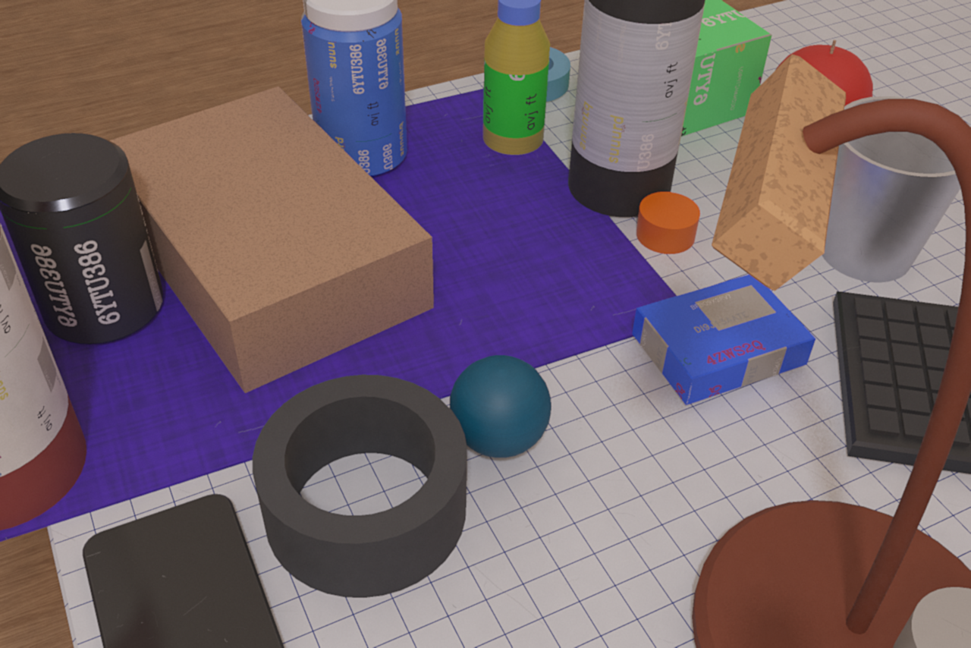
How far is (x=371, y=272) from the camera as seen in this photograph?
60.9 cm

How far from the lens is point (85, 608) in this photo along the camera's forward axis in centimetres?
50.8

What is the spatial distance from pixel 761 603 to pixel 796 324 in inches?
7.63

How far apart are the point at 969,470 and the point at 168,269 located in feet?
1.612

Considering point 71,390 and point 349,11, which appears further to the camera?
point 349,11

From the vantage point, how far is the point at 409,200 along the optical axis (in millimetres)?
743

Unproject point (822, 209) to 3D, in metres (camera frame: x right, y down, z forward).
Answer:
(0.101, -0.035, 0.310)

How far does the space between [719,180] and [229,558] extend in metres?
0.455

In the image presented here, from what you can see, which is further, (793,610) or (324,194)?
(324,194)

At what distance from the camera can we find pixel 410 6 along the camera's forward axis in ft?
8.132

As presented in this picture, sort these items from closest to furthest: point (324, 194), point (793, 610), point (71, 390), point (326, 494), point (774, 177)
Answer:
point (774, 177) < point (793, 610) < point (326, 494) < point (71, 390) < point (324, 194)

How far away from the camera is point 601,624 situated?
506mm

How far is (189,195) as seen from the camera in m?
0.645

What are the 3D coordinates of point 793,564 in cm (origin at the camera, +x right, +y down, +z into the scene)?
(15.4, 12.0, 51.2)

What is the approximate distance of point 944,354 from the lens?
0.621 m

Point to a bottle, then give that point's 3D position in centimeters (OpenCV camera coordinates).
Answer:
(516, 79), at (2.2, -17.6, 74.1)

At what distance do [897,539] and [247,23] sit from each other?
2.244 metres

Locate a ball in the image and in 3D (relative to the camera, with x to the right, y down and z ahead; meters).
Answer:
[501,406], at (0.008, 0.043, 0.541)

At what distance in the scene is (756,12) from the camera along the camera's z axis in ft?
3.155
